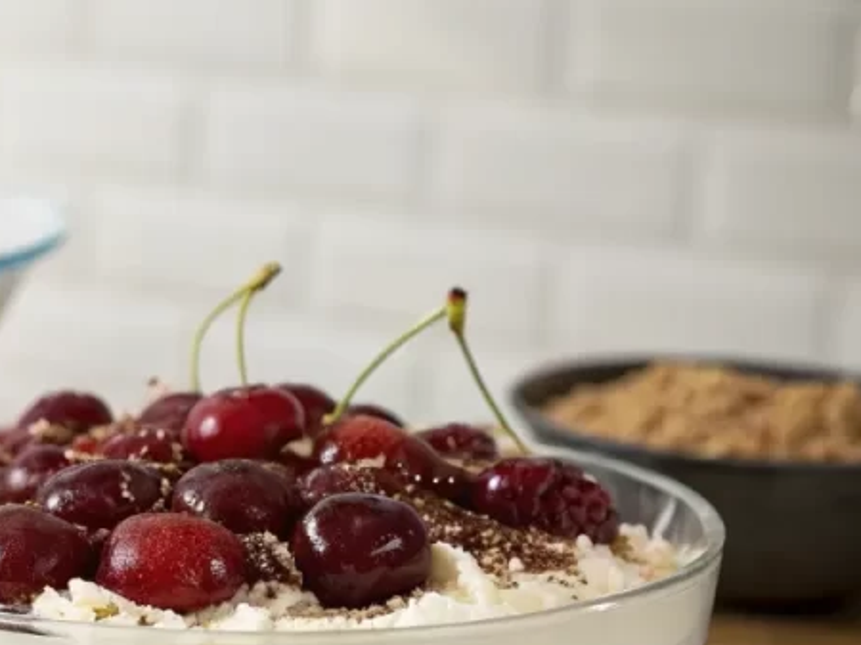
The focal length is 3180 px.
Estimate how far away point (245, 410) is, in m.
0.613
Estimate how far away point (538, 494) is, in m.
0.601
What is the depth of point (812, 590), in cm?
80.8
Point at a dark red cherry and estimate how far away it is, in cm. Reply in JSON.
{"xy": [393, 454], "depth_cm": 61.1}
